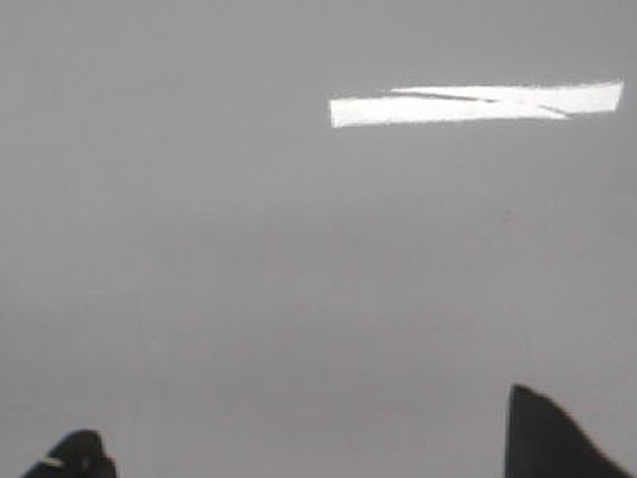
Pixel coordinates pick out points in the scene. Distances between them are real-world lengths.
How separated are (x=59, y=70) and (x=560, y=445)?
0.344 metres

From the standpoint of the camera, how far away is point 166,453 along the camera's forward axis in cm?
40.1

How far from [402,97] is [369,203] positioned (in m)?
0.050

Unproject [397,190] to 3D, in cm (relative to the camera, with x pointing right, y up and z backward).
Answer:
(3.6, 2.2, -38.2)

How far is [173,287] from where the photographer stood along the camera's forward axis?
39.4 cm

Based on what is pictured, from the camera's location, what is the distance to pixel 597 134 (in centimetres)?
37.4

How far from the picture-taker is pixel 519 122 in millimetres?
377

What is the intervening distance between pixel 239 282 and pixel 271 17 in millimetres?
123

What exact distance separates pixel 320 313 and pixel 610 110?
6.21 inches

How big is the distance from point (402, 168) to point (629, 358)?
133 mm

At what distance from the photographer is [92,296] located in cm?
39.8

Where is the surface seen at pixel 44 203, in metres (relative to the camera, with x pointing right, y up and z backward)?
(-0.131, 0.017, -0.397)

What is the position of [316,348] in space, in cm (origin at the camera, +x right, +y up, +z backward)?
(-0.1, -5.2, -39.0)

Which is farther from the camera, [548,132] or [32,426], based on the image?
[32,426]

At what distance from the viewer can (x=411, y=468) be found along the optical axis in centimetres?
39.0

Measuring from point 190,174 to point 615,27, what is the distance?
0.201 metres

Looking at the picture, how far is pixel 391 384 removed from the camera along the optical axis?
0.388 meters

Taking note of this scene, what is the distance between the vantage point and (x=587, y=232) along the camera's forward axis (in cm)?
37.6

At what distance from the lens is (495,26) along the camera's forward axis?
376 millimetres
